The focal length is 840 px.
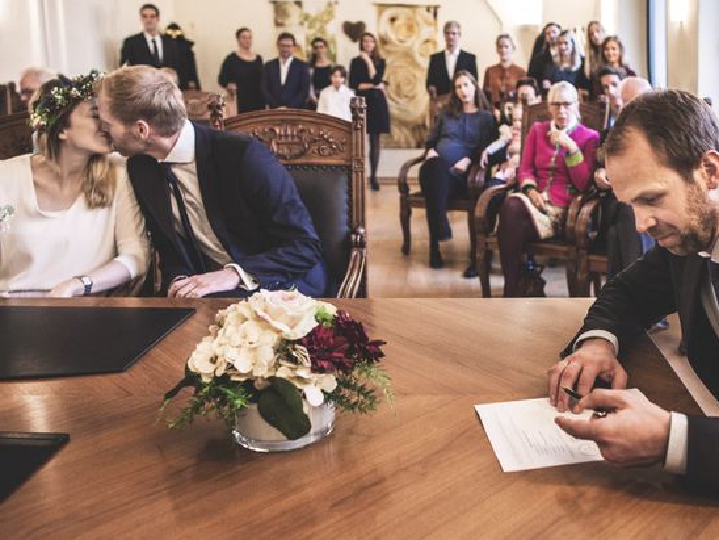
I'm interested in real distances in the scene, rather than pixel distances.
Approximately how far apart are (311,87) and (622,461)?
9.51 meters

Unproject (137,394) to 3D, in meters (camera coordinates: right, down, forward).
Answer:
(-0.37, 0.21, 1.38)

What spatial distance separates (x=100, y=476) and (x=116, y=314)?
776 millimetres

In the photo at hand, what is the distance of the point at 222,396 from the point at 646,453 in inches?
21.7

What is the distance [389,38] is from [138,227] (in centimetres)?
920

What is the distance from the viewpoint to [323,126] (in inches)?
108

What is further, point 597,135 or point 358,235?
point 597,135

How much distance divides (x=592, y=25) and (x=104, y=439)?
627 cm

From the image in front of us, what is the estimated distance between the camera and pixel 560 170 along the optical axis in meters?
4.29

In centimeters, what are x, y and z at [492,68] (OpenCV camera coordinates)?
(137, -207, 866)

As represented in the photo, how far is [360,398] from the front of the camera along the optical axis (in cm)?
124

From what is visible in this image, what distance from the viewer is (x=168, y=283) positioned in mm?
2504

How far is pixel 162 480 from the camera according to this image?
1.09 m

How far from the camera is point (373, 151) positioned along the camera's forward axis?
410 inches

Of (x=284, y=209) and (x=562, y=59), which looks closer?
(x=284, y=209)

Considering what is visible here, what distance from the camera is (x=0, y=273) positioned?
8.16 feet

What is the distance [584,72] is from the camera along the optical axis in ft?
23.2

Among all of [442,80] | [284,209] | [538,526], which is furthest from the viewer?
[442,80]

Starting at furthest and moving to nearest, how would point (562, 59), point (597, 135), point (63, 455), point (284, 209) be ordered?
point (562, 59) → point (597, 135) → point (284, 209) → point (63, 455)

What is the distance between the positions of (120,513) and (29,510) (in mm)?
115

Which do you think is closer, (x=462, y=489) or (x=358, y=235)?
(x=462, y=489)

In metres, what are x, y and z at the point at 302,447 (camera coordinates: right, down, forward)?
(-0.08, 0.25, 1.17)

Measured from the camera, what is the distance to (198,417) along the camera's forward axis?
4.25ft
